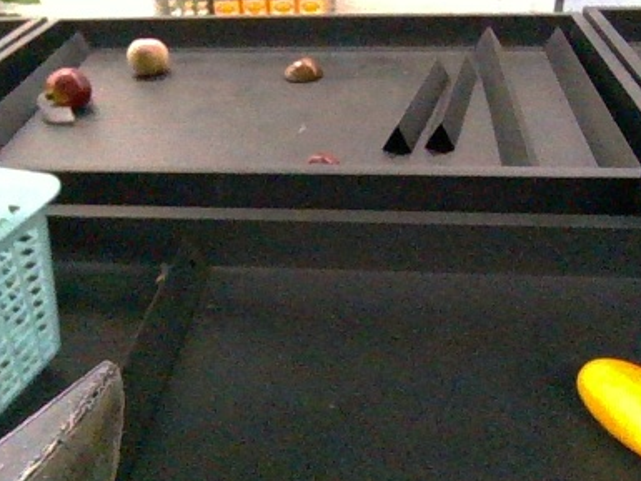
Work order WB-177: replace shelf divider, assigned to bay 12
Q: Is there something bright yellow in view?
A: Yes, at the right edge
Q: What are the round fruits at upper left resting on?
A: The upper dark shelf
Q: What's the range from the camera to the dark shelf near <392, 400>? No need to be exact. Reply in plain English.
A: I'd estimate 0.63 meters.
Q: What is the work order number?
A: WB-177
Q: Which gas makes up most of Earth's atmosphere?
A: Nitrogen
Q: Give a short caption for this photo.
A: Nearly empty dark display shelves
